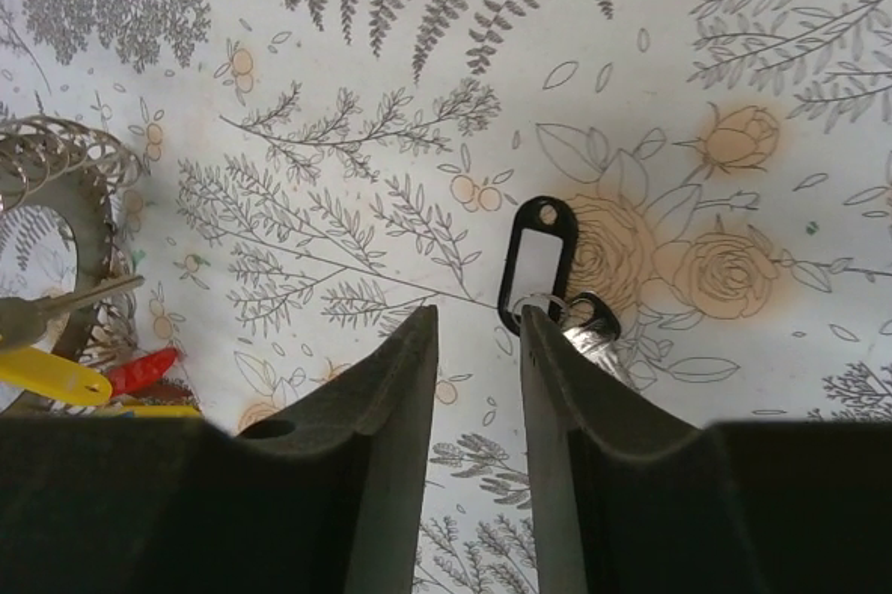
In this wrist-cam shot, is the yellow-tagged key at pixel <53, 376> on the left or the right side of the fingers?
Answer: left
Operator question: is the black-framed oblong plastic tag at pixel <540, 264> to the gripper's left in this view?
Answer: nope
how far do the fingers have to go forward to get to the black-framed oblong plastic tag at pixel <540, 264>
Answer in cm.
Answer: 4.0 cm
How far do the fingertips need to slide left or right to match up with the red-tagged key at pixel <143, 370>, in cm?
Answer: left: 15.6 cm
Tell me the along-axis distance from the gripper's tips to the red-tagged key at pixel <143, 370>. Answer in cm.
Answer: 4.8 cm
